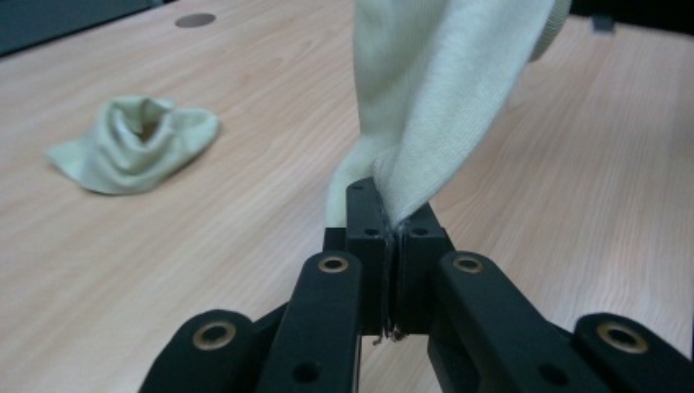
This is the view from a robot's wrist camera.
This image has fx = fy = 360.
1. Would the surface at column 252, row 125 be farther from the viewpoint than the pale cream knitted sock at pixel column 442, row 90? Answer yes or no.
yes
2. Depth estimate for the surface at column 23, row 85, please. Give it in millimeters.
I'd estimate 339 millimeters.
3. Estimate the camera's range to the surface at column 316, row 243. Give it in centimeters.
Depth: 19.9 centimeters.
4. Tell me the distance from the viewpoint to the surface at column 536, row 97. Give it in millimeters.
It's 301 millimeters away.
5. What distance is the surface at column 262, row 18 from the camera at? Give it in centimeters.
The camera is 44.4 centimeters from the surface at column 262, row 18.
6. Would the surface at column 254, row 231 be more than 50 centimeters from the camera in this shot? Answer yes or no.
no
